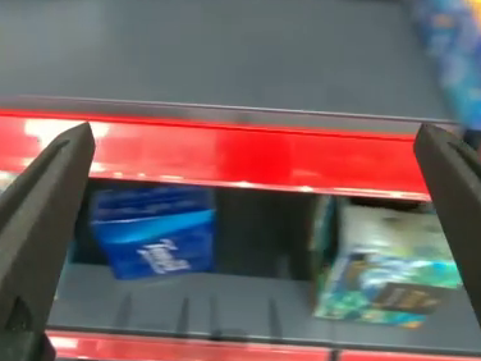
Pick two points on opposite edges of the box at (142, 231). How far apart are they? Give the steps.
True span ≈ 14.1 cm
Endpoints: (95, 236), (213, 226)
Apparent span = √((213 − 95)² + (236 − 226)²) = 118 px
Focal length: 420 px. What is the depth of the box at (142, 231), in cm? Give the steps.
Distance from the camera = focal length × true span / apparent span = 420 × 14.1 / 118 = 50.2 cm
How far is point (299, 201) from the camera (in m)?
0.67
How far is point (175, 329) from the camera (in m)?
0.56
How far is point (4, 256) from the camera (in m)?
0.08
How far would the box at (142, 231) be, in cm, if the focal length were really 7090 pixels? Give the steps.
Distance from the camera = focal length × true span / apparent span = 7090 × 14.1 / 118 = 847.2 cm
